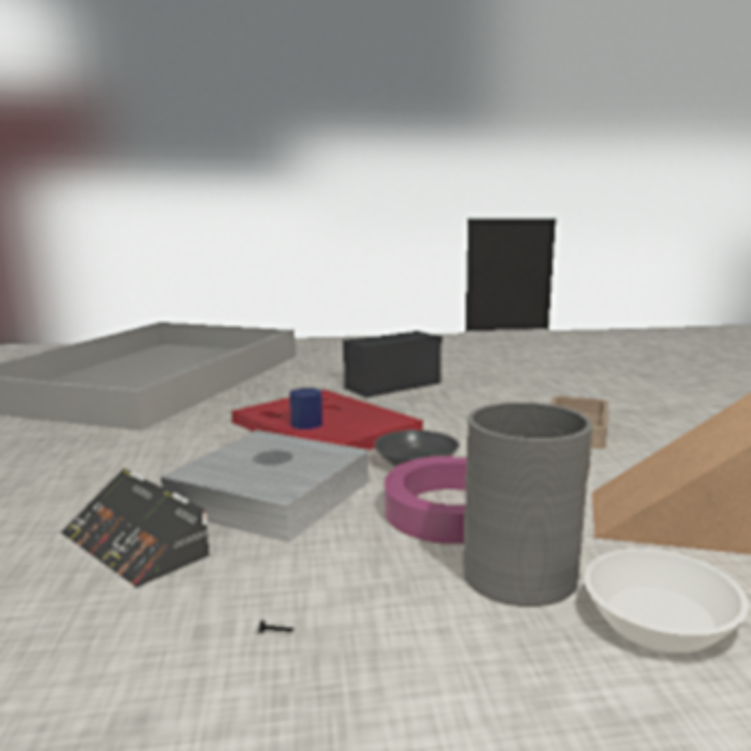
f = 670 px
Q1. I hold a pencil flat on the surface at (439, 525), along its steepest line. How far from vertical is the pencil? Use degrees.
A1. 0 deg

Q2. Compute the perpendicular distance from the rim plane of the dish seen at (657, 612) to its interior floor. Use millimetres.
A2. 18 mm

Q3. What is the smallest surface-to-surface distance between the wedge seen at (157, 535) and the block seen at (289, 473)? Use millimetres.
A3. 15 mm

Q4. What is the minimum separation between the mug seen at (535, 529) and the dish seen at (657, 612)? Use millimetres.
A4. 7 mm

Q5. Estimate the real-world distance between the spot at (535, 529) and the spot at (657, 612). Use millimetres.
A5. 86 mm

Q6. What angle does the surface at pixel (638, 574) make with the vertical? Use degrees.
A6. 35 deg

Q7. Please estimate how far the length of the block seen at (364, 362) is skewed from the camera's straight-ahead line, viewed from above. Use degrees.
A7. 57 deg

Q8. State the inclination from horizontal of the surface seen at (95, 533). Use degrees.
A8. 33 deg

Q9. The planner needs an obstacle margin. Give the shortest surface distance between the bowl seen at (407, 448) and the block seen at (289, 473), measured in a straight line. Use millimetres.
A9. 21 mm

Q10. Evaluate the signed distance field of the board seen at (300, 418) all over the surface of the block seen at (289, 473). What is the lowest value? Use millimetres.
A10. 18 mm

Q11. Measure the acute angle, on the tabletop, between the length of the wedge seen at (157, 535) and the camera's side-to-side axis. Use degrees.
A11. 44 deg

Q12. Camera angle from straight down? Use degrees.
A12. 76 deg

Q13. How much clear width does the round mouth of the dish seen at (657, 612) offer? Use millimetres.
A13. 79 mm

